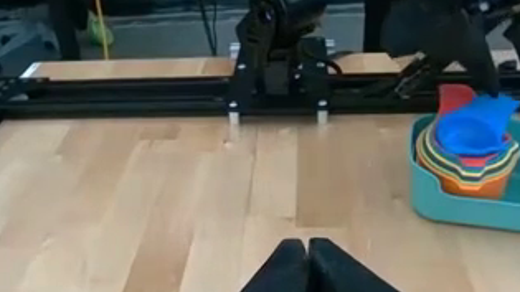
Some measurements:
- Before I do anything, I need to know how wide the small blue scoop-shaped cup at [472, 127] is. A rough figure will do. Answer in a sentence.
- The small blue scoop-shaped cup at [472, 127] has a width of 6 cm.
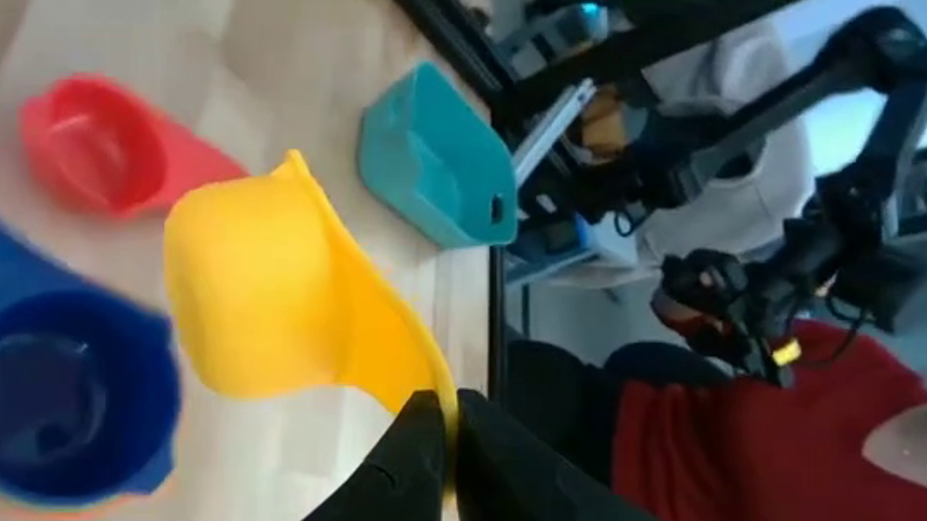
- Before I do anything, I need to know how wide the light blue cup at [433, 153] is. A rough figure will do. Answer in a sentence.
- The light blue cup at [433, 153] has a width of 16 cm.
